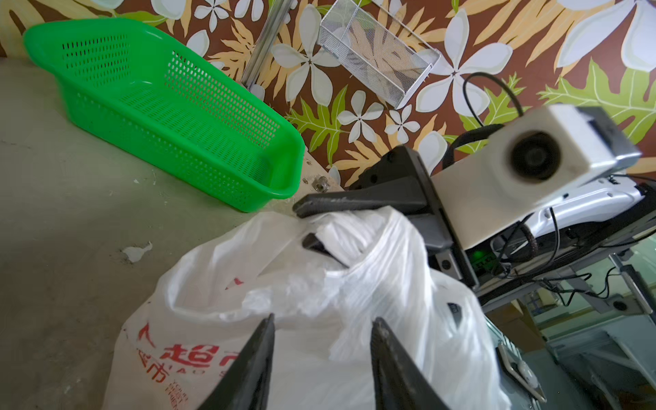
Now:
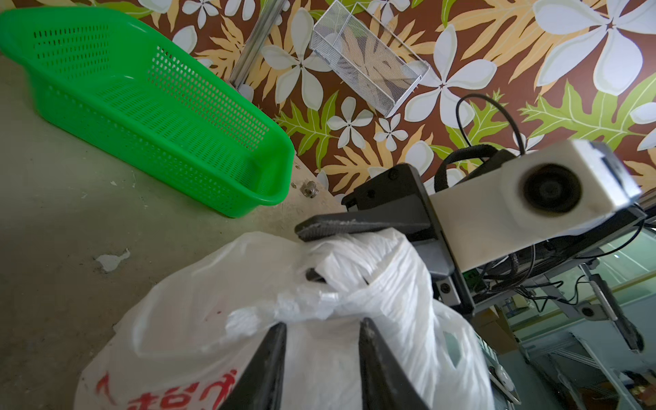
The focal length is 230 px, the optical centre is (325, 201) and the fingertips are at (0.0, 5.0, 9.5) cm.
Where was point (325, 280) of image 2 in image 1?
[325, 249]
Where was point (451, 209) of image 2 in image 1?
[450, 188]
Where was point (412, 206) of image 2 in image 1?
[408, 185]
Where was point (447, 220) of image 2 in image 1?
[447, 199]
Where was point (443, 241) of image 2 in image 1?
[442, 217]
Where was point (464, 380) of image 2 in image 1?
[465, 343]
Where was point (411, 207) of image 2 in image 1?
[407, 186]
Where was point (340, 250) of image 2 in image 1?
[338, 220]
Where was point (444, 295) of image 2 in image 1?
[445, 270]
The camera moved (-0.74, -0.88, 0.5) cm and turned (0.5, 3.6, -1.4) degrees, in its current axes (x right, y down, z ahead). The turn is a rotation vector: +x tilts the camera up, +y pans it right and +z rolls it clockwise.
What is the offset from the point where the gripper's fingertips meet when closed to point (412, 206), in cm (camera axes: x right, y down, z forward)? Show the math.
Match in image 1: (408, 185)
Lens distortion: small, but non-square pixels can throw off triangulation
Estimated depth ≈ 13.7 cm
Right of the camera = (x - centre x) * depth / focal length = (412 - 325) * 13.7 / 230 = 5.2 cm
Down from the camera = (y - centre y) * depth / focal length = (206 - 201) * 13.7 / 230 = 0.3 cm
Offset = (right, down, depth) - fingertips = (5.2, 0.3, 13.7) - (0.0, 5.0, 9.5) = (5.2, -4.7, 4.2) cm
Between the fingers? no
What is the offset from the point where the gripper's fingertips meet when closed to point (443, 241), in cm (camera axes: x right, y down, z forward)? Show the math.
Match in image 1: (442, 217)
Lens distortion: small, but non-square pixels can throw off triangulation
Estimated depth ≈ 15.0 cm
Right of the camera ≈ 7.7 cm
Down from the camera ≈ 2.4 cm
Offset = (right, down, depth) - fingertips = (7.7, 2.4, 15.0) - (0.0, 5.0, 9.5) = (7.7, -2.6, 5.5) cm
Between the fingers? no
